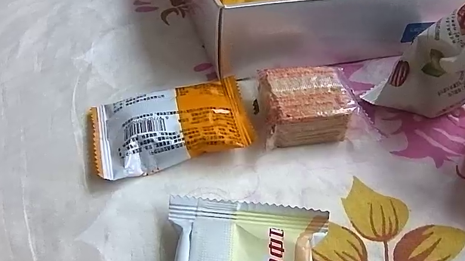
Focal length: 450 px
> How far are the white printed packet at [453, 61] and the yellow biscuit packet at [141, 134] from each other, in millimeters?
approx. 146 mm
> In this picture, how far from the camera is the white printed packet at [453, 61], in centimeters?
approx. 18.8 cm
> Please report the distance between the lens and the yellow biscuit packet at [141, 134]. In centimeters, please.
approx. 19.3 cm
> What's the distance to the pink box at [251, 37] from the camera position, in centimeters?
approx. 21.4 cm
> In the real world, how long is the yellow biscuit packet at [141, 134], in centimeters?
approx. 7.4 cm
